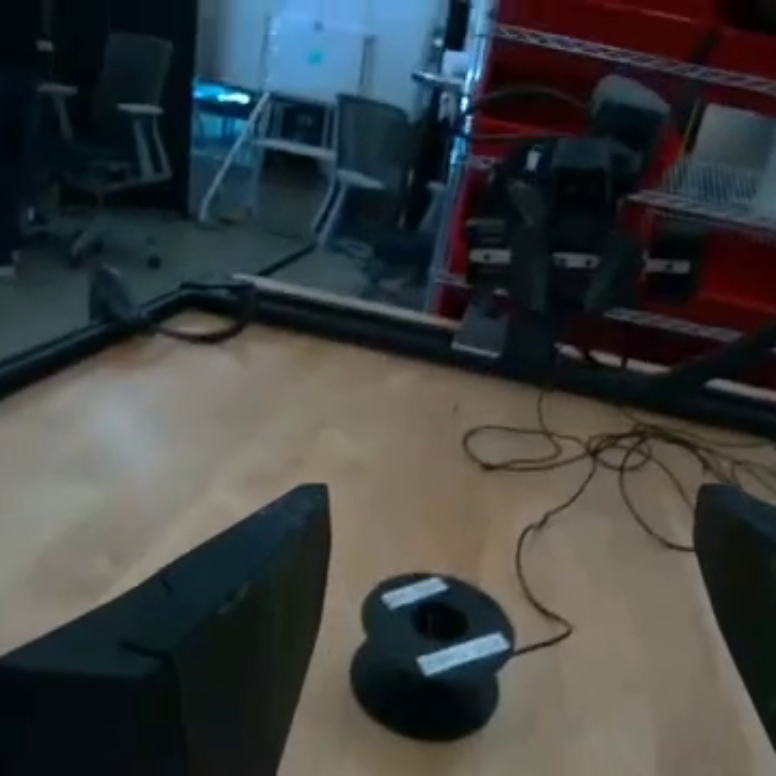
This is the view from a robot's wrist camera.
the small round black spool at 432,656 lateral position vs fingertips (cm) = left 1.9
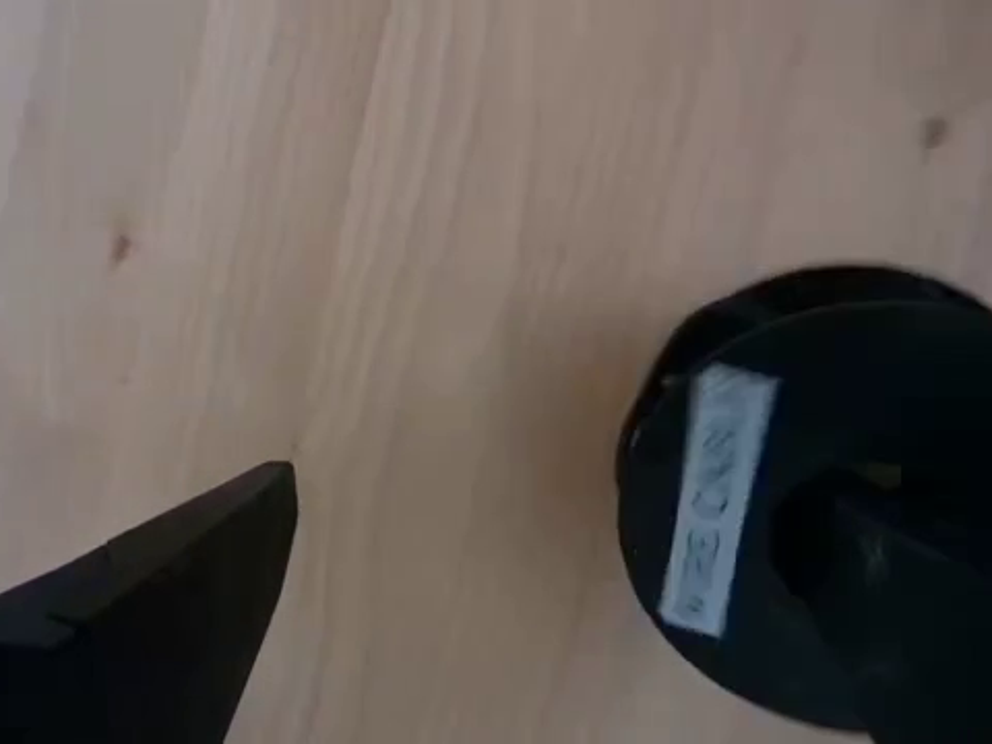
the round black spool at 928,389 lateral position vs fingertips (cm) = right 5.4
